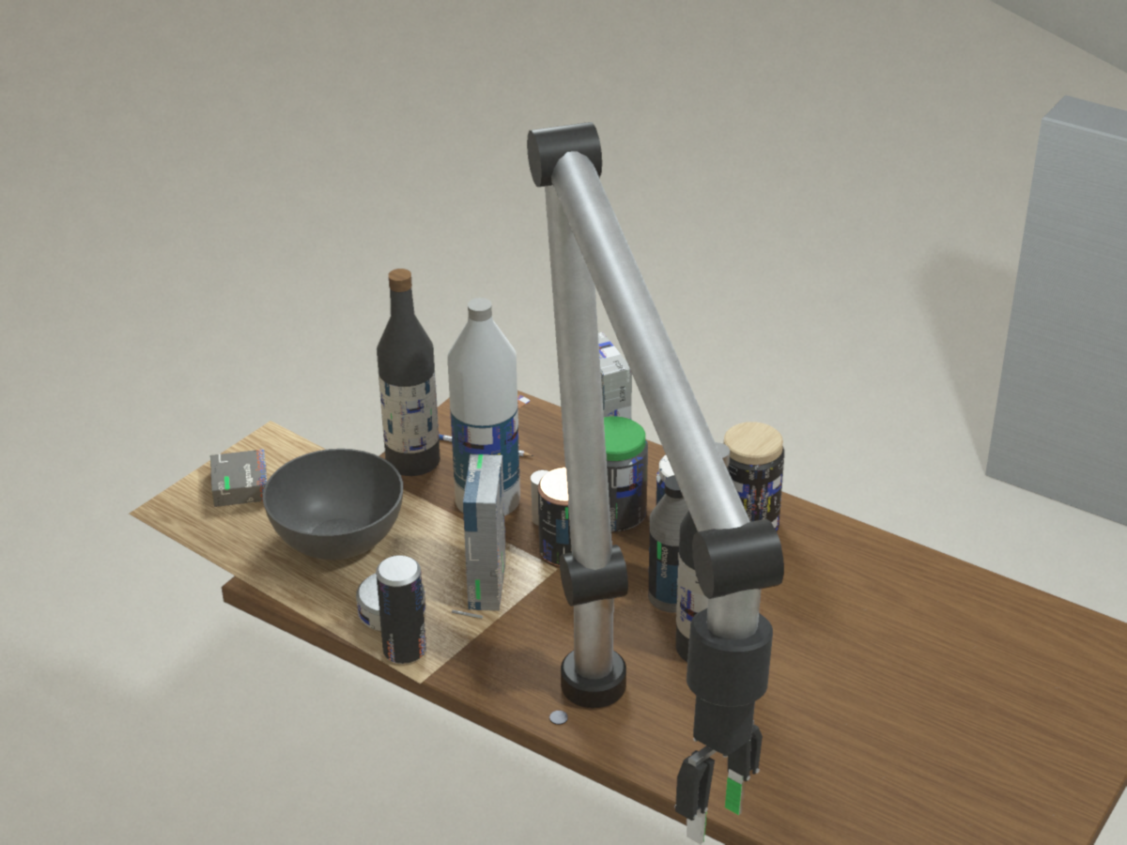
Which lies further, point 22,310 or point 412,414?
point 22,310

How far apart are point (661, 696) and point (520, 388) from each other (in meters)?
2.058

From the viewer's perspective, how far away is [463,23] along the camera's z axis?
19.012 feet

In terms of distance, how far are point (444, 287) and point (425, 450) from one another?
2057 millimetres

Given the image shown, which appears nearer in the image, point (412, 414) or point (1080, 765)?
point (1080, 765)

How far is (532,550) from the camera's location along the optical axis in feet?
8.041

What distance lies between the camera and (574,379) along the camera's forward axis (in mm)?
2022

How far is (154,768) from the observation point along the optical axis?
3.324 metres

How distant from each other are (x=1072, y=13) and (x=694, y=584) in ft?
12.866

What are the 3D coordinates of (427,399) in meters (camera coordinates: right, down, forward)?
(-0.181, -0.031, 2.517)

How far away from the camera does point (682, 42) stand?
567.5cm

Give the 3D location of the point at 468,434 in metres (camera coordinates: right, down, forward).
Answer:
(-0.123, 0.015, 2.425)

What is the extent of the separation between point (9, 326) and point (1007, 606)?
2851 mm

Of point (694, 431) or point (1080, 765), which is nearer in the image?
point (694, 431)

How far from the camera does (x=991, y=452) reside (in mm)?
3929

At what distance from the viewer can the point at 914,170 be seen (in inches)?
198.09

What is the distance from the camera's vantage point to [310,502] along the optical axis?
2502mm
